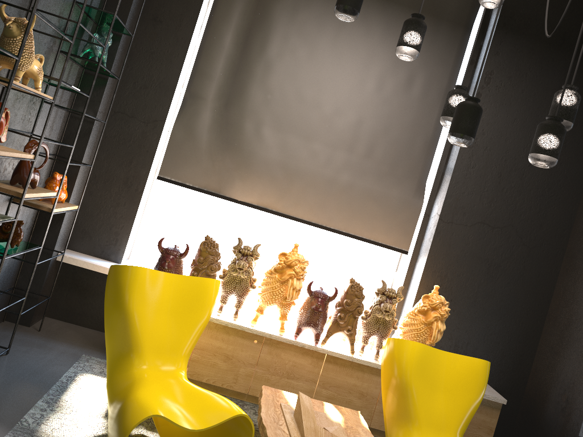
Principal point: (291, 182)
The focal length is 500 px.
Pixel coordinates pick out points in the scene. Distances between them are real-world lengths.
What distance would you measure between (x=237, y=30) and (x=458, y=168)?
2127 mm

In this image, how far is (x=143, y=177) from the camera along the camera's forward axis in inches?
160

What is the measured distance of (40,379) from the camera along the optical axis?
3018mm

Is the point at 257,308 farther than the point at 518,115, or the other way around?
the point at 518,115

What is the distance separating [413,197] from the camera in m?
4.25

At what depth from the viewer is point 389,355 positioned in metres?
2.99

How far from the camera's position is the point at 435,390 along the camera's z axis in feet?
9.64

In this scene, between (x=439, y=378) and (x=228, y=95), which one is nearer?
(x=439, y=378)

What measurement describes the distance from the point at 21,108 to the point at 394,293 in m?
2.70

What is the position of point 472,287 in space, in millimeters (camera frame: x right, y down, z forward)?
(1463, 855, 4076)

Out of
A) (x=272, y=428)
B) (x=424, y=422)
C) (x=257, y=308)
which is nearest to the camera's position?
(x=272, y=428)

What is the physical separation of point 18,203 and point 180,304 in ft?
4.24

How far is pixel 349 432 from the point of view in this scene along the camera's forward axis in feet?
9.37

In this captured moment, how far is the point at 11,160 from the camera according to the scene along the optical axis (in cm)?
305

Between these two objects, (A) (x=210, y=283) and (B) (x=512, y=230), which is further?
(B) (x=512, y=230)

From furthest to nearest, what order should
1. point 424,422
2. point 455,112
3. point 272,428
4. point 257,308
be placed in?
point 257,308, point 424,422, point 272,428, point 455,112

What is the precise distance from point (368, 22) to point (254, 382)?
2975 millimetres

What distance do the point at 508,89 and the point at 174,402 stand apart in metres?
3.40

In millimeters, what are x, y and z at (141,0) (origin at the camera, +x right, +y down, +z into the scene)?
(-1179, -1430, 3959)

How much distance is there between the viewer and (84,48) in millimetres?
3356

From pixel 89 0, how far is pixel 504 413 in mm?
4467

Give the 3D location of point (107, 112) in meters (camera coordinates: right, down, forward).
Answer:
(-1.36, -0.51, 3.73)

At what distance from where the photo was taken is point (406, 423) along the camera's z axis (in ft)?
9.36
